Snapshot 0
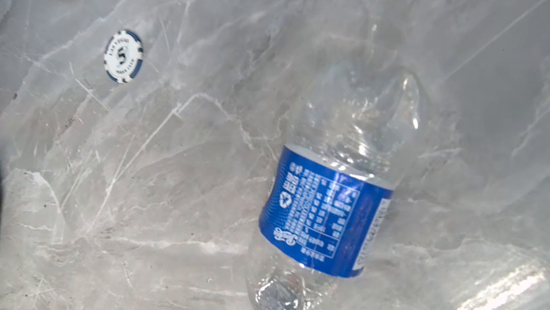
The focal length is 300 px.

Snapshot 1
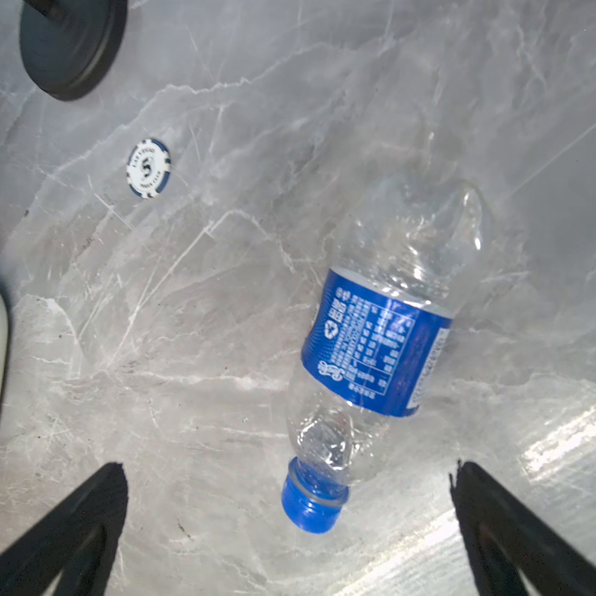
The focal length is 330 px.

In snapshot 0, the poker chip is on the left.
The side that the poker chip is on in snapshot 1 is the left.
